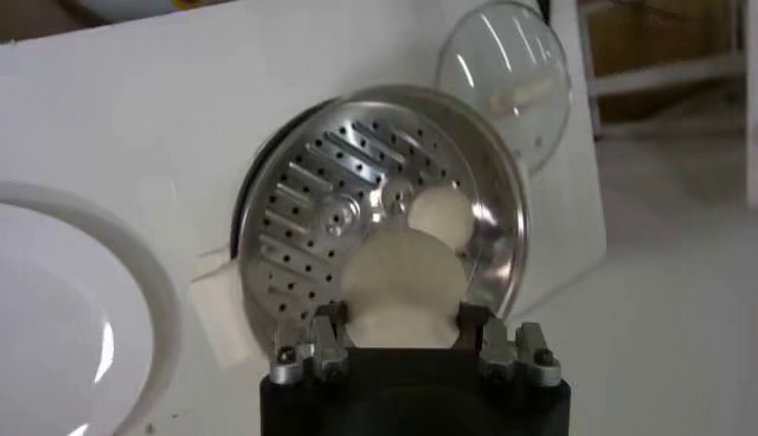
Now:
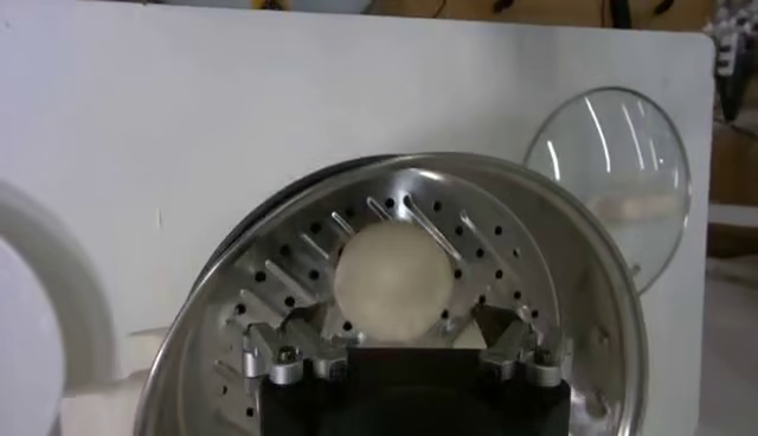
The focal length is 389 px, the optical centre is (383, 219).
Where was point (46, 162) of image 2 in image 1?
[77, 163]
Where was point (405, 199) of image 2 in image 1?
[352, 125]
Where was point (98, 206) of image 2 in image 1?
[126, 187]
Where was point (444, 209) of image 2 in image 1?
[380, 126]
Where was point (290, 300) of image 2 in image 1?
[294, 209]
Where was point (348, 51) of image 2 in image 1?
[280, 20]
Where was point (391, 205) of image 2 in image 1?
[344, 131]
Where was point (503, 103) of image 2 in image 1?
[412, 34]
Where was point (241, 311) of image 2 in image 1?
[264, 222]
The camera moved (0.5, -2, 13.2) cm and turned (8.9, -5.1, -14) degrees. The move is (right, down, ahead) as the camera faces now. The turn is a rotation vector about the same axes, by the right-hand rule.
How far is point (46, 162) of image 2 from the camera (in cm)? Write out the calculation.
Same point in image 1: (77, 163)
Lens distortion: small
Without the rotation = (77, 163) rotated by (-8.9, 5.1, 14) degrees = (149, 162)
Shift in x = 149 - 46 = 103 px
Pixels from centre = 149 - 383 = -234 px
Depth = (focal length · move right - pixels from centre · move ahead) / shift = (389 · 0.5 - (-234) · 13.2) / 103 = (194.5 - (-3088.8)) / 103 = 3283.3 / 103 = 31.9 cm
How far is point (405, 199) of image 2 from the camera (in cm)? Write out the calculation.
Same point in image 1: (352, 125)
Lens distortion: small
Without the rotation = (352, 125) rotated by (-8.9, 5.1, 14) degrees = (403, 186)
Shift in y = 186 - 199 = -13 px
Pixels from centre = 186 - 219 = -33 px
Depth = (focal length · move down - pixels from centre · move ahead) / shift = (389 · (-2) - (-33) · 13.2) / (-13) = (-778 - (-435.6)) / (-13) = -342.4 / (-13) = 26.3 cm
